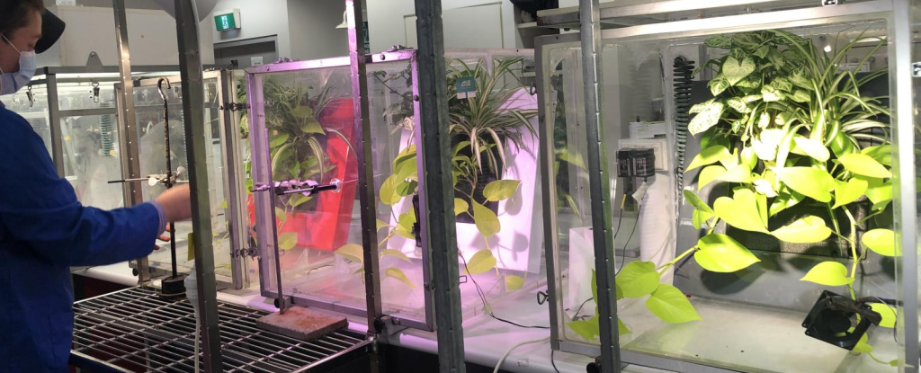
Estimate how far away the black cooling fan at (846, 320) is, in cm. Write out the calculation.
Edges: (814, 302), (877, 325)
Actual size ≈ 13.1 cm
Size in pixels = √((877 - 814)² + (325 - 302)²) = 67 px
Focal length ≈ 790 px
Depth = focal length · actual size / size in pixels = 790 · 13.1 / 67 = 154.5 cm
